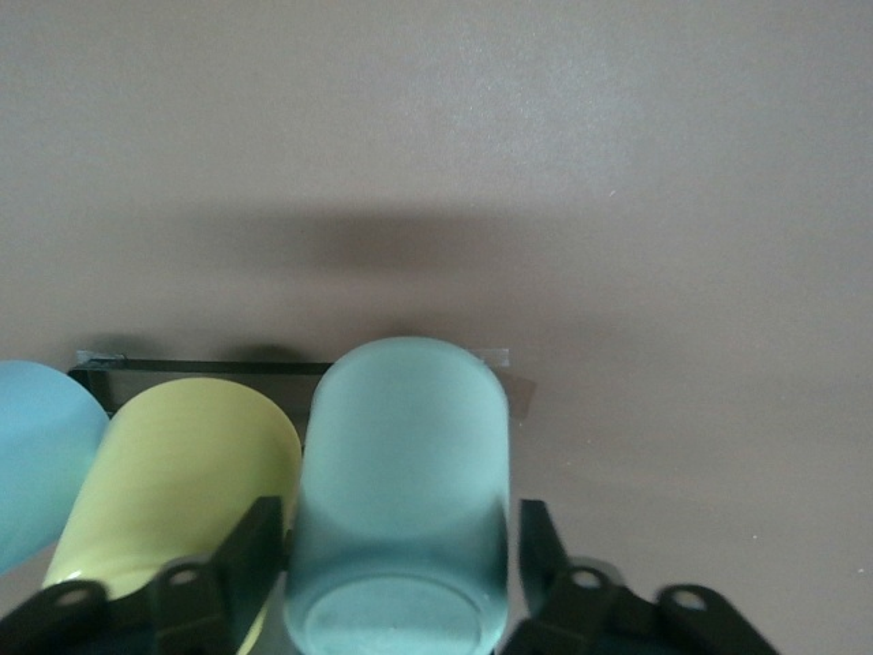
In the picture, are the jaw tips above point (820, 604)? Yes
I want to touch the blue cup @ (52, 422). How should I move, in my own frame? 12.9 cm left / 2.3 cm up / 3.0 cm forward
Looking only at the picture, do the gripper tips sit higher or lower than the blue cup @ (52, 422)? Lower
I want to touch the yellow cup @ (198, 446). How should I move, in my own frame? 6.8 cm left / 2.0 cm up / 1.1 cm forward
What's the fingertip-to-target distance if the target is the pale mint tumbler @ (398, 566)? Approx. 4.7 cm
